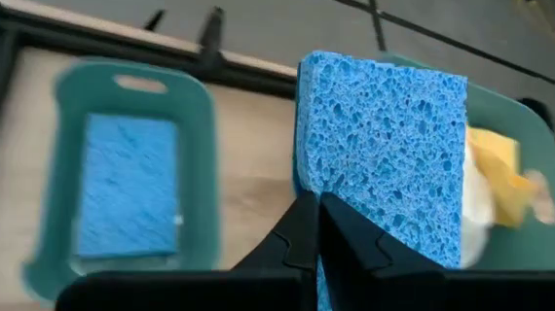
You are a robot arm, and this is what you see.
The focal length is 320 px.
I'd like to know which is nearer the camera: the blue sponge at [387, 154] or point [219, 1]. Answer in JSON.
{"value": "blue sponge at [387, 154]"}
Roughly how far is the blue sponge at [387, 154] from point [473, 203] in the actual scene? Give it in cm. Answer in JSON.
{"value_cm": 24.1}
What depth would a depth sensor at the camera report for point [473, 203]? Give it in cm. Answer in JSON.
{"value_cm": 29.2}
Are the camera and point [12, 183] separated by more than 50cm? Answer in JSON.
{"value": false}
Which is nearer to the camera, would you say: point [546, 49] or point [44, 31]? Answer in JSON.
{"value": "point [44, 31]"}
What depth would a depth sensor at the camera report for point [490, 31]? Give it in cm. Answer in JSON.
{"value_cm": 277.8}
What's the range from the camera to point [474, 296]? Give it in cm. Answer in JSON.
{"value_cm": 3.4}
